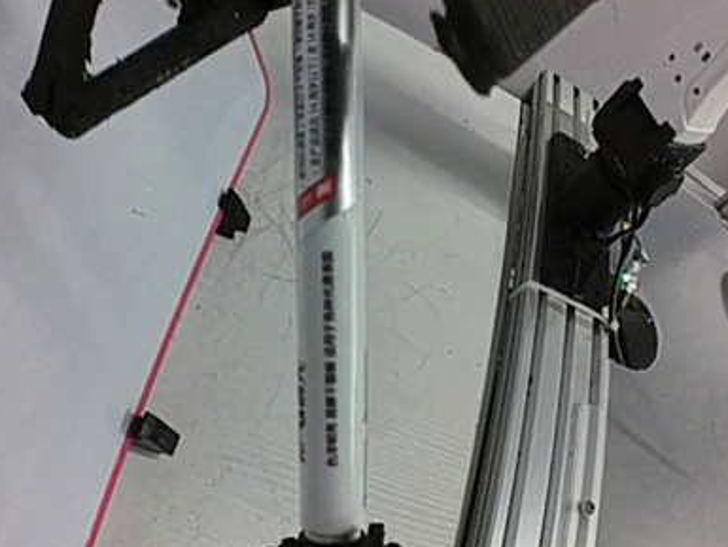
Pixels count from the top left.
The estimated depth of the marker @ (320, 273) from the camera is 9 centimeters.
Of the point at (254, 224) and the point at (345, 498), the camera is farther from the point at (254, 224).
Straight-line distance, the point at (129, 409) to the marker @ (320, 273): 27 centimeters.
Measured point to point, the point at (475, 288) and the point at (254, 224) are 18 centimeters apart.
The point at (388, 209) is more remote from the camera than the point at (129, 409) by 19 centimeters.
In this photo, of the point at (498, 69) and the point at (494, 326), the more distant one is the point at (494, 326).
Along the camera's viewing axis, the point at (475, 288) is 50 centimeters out.
